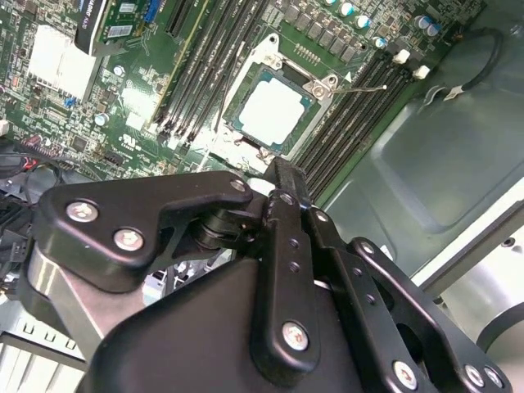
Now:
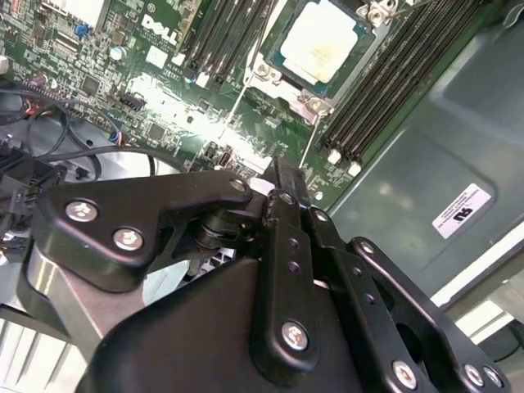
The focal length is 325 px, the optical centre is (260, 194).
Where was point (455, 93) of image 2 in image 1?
[388, 155]
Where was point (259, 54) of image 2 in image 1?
[221, 120]
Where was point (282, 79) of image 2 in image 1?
[242, 140]
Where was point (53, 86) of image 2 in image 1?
[47, 144]
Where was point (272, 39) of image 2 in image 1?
[232, 108]
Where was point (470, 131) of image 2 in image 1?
[390, 196]
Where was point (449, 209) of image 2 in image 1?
hidden
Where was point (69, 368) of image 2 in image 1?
[63, 380]
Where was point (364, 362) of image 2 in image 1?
on the gripper
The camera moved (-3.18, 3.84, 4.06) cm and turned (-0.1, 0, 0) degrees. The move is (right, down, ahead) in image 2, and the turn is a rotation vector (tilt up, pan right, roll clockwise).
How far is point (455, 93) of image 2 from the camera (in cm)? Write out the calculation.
In image 1: (388, 155)
Lens distortion: small
With the camera's turn undone = (388, 155) rotated by (0.1, 0, 0) degrees = (388, 154)
Parallax in x = 388 - 455 = -67 px
Pixels from centre = 388 - 260 = 128 px
Depth = (focal length · move right - pixels from centre · move ahead) / parallax = (325 · (-3.18) - 128 · 4.06) / (-67) = (-1033.5 - 519.68) / (-67) = -1553.18 / (-67) = 23.2 cm
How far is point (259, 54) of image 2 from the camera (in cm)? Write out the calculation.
In image 1: (221, 120)
Lens distortion: small
With the camera's turn undone = (221, 120) rotated by (0.1, 0, 0) degrees = (221, 119)
Parallax in y = 119 - 54 = 65 px
Pixels from centre = 119 - 194 = -75 px
Depth = (focal length · move down - pixels from centre · move ahead) / parallax = (325 · 3.84 - (-75) · 4.06) / 65 = (1248 - (-304.5)) / 65 = 1552.5 / 65 = 23.9 cm
